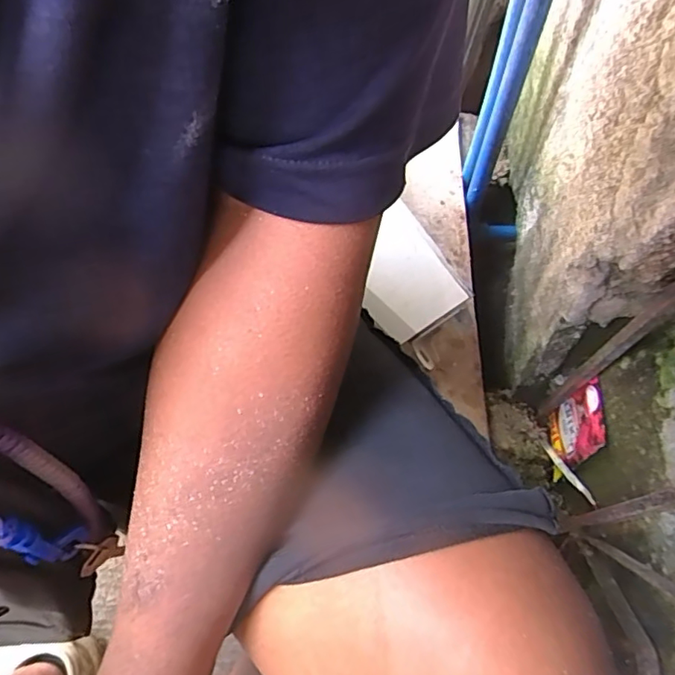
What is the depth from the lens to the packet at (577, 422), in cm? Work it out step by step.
Opposite edges: (578, 388), (578, 465)
Physical span across the line of sight ≈ 6.9 cm
Span in the image = 465 - 388 = 77 px
Focal length ≈ 560 px
Depth = focal length × physical span / span in the image = 560 × 6.9 / 77 = 50.2 cm
